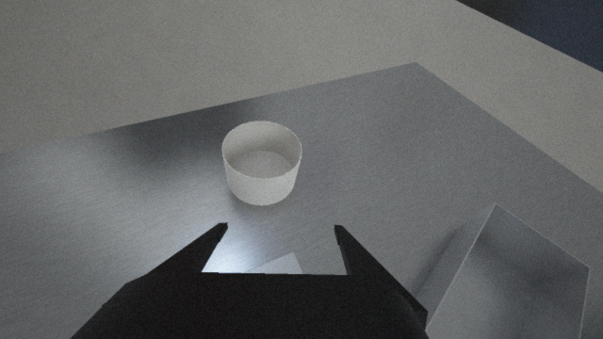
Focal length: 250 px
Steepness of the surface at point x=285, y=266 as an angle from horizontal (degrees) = 0
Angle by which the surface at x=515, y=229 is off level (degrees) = 90
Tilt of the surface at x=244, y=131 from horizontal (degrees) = 89
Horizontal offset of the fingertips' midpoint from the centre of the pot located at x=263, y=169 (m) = 0.214
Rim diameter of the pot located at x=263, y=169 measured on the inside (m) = 0.126
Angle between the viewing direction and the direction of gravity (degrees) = 39
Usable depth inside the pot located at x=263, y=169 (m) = 0.075
